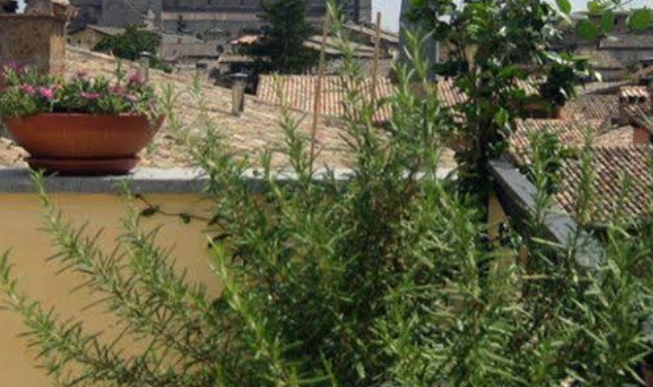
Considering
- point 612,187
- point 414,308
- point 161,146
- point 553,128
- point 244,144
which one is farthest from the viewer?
point 244,144

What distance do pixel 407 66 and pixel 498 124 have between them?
113cm

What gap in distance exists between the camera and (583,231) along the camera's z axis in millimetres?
1931

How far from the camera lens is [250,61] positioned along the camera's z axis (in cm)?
6769

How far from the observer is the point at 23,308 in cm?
210

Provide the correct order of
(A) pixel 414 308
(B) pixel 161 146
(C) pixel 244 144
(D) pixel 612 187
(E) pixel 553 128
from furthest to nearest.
(C) pixel 244 144
(B) pixel 161 146
(E) pixel 553 128
(D) pixel 612 187
(A) pixel 414 308

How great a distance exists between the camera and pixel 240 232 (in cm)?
207

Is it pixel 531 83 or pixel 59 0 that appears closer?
pixel 531 83

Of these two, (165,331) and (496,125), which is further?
(496,125)

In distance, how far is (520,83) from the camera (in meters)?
3.24

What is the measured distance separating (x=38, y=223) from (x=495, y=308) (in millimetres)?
1766

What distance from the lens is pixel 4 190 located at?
126 inches

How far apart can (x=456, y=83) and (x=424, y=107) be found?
1.38 meters

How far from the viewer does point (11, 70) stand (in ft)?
11.5

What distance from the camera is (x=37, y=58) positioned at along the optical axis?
29.2 feet

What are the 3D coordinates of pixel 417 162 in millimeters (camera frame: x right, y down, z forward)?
(139, -47, 1966)

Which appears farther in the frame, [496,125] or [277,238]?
[496,125]

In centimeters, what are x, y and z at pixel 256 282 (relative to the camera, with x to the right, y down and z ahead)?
(-11, 14, 199)

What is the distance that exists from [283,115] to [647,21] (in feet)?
4.34

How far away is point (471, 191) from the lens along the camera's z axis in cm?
306

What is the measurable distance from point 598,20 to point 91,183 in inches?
51.8

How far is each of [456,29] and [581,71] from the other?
0.34 meters

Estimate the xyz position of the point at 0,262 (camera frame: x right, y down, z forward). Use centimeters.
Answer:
(-53, 11, 212)
